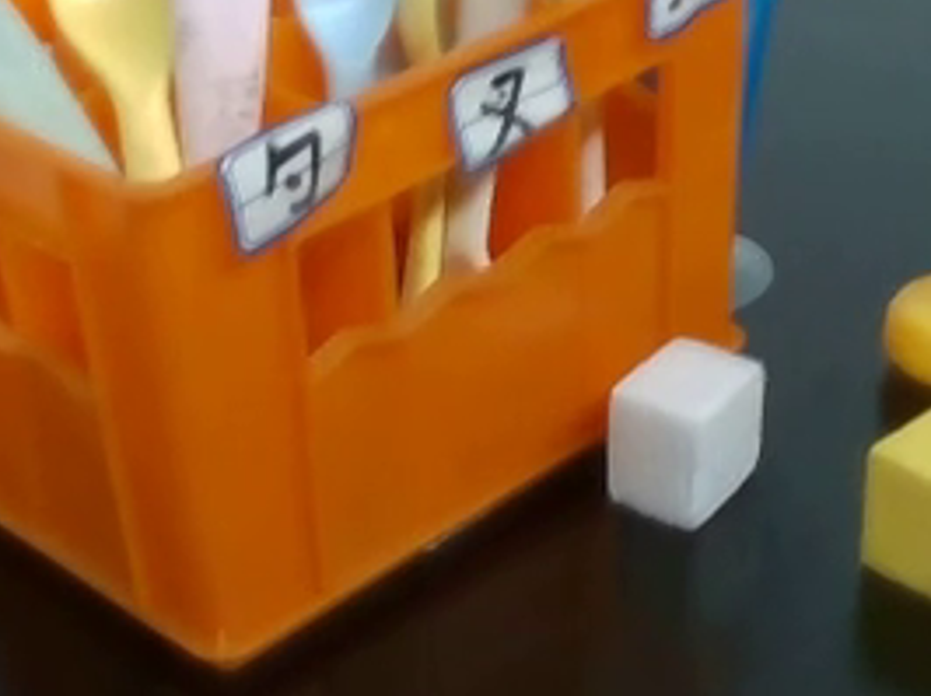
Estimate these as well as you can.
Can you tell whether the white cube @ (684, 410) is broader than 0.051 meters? no
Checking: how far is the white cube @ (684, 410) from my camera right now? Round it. From the viewpoint of this photo, the white cube @ (684, 410) is 0.53 meters away.
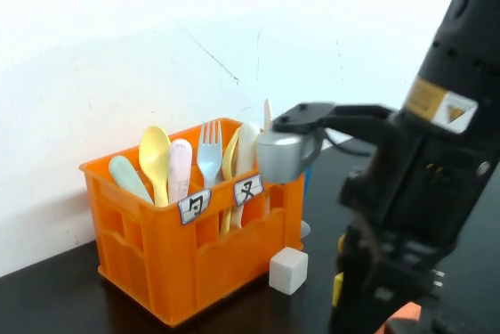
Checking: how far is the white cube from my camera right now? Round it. From the viewpoint of this photo, the white cube is 0.55 meters away.
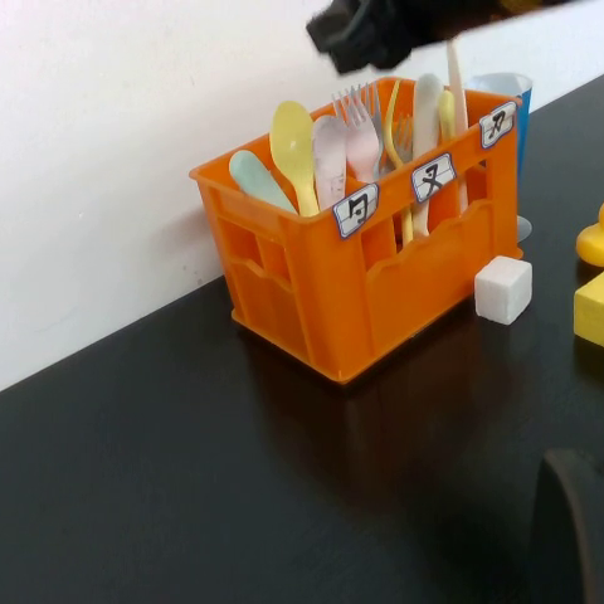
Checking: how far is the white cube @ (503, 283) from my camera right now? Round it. From the viewpoint of this photo, the white cube @ (503, 283) is 0.53 meters away.
